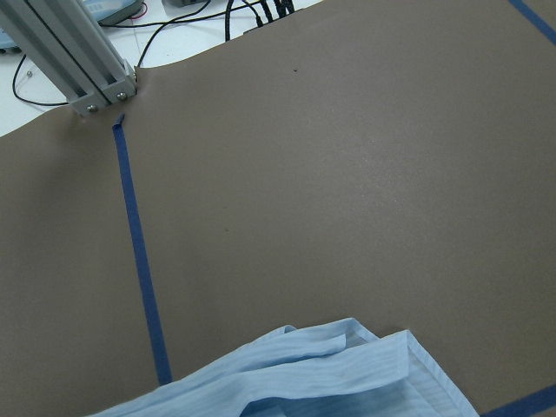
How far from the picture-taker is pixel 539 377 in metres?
0.238

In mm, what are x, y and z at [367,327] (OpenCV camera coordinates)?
(59, 82, 271)

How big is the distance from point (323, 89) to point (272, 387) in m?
0.259

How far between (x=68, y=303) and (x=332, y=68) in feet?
1.026

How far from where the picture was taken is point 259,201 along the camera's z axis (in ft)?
1.097

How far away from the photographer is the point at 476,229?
0.941 ft

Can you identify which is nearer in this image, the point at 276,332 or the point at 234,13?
the point at 276,332

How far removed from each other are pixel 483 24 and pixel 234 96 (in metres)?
0.243

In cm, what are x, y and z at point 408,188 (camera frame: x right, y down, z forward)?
(10.1, -1.5, 31.3)

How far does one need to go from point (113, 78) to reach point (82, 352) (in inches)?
9.96

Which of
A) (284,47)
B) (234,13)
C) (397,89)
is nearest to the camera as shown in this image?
(397,89)

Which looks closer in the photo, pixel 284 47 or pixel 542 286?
pixel 542 286

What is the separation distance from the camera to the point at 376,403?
0.247m

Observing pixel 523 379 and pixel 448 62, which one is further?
pixel 448 62

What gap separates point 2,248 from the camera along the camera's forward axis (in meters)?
0.366

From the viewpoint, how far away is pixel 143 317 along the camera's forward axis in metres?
0.307

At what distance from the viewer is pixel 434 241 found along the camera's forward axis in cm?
28.9

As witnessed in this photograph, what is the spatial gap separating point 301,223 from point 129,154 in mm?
188

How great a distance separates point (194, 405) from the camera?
26.7 centimetres

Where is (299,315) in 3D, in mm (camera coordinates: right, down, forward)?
(14, 77, 285)

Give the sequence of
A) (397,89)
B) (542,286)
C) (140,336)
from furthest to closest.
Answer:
(397,89) → (140,336) → (542,286)

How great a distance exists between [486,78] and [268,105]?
0.191 m

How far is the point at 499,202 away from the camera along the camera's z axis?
29.3 cm
